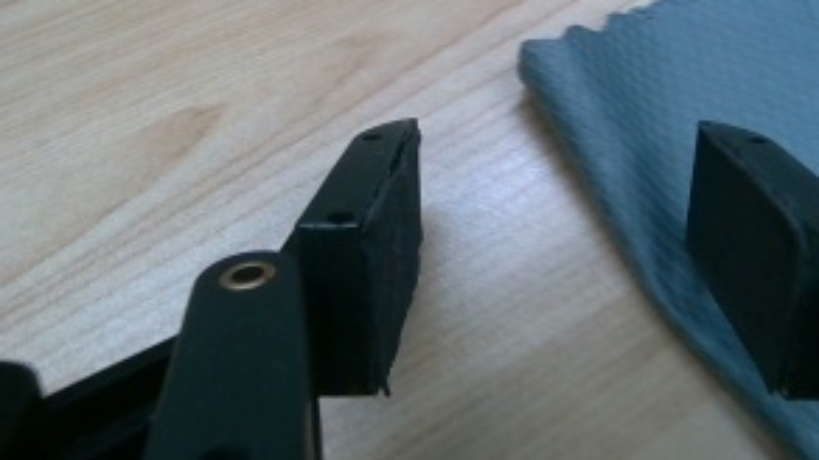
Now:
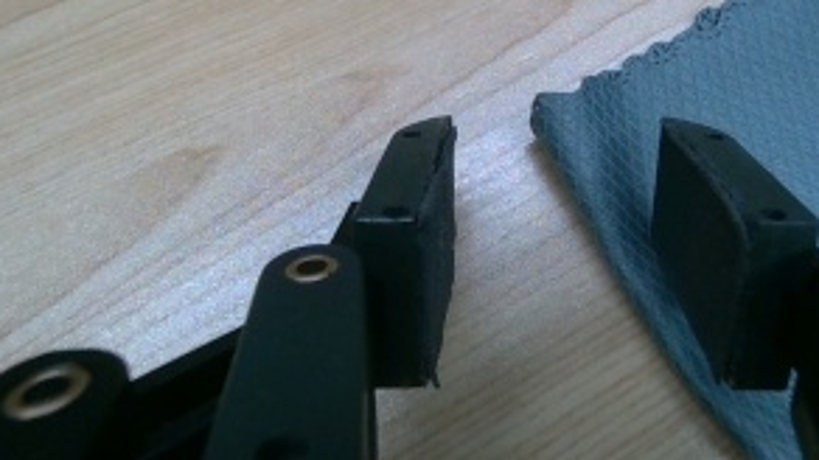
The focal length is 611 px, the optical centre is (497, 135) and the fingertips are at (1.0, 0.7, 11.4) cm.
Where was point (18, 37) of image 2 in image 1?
[32, 10]
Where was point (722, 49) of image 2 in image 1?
[695, 13]
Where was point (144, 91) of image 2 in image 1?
[151, 56]
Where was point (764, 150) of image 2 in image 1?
[736, 103]
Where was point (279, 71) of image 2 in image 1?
[278, 37]
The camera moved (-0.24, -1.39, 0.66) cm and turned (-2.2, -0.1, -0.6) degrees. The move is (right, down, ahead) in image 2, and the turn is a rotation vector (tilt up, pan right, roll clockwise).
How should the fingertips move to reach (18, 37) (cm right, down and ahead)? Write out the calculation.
Same point in image 1: (32, 10)
Lens distortion: small
Without the rotation = (32, 10) rotated by (2.2, 0.1, 0.6) degrees = (31, -19)
Shift in y = -19 − 37 = -56 px
Pixels from centre = -19 − 135 = -154 px
Depth = (focal length × move down − pixels from centre × move ahead) ÷ shift = (611 × (-1.39) − (-154) × 0.66) ÷ (-56) = (-849.29 − (-101.64)) ÷ (-56) = -747.65 ÷ (-56) = 13.4 cm
Right of the camera = (x − centre x) × depth ÷ focal length = (18 − 497) × 13.4 ÷ 611 = -10.5 cm
Down from the camera = (y − centre y) × depth ÷ focal length = (37 − 135) × 13.4 ÷ 611 = -2.1 cm
Offset = (right, down, depth) − fingertips = (-10.5, -2.1, 13.4) − (1.0, 0.7, 11.4) = (-11.5, -2.8, 2.0) cm
Between the fingers? no
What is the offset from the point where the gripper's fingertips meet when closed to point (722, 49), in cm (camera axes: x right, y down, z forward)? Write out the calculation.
Same point in image 1: (695, 13)
Lens distortion: small
Without the rotation = (695, 13) rotated by (2.2, 0.1, 0.6) degrees = (699, -10)
Shift in y = -10 − 49 = -59 px
Pixels from centre = -10 − 135 = -145 px
Depth = (focal length × move down − pixels from centre × move ahead) ÷ shift = (611 × (-1.39) − (-145) × 0.66) ÷ (-59) = (-849.29 − (-95.7)) ÷ (-59) = -753.59 ÷ (-59) = 12.8 cm
Right of the camera = (x − centre x) × depth ÷ focal length = (722 − 497) × 12.8 ÷ 611 = 4.7 cm
Down from the camera = (y − centre y) × depth ÷ focal length = (49 − 135) × 12.8 ÷ 611 = -1.8 cm
Offset = (right, down, depth) − fingertips = (4.7, -1.8, 12.8) − (1.0, 0.7, 11.4) = (3.7, -2.5, 1.4) cm
Between the fingers? no
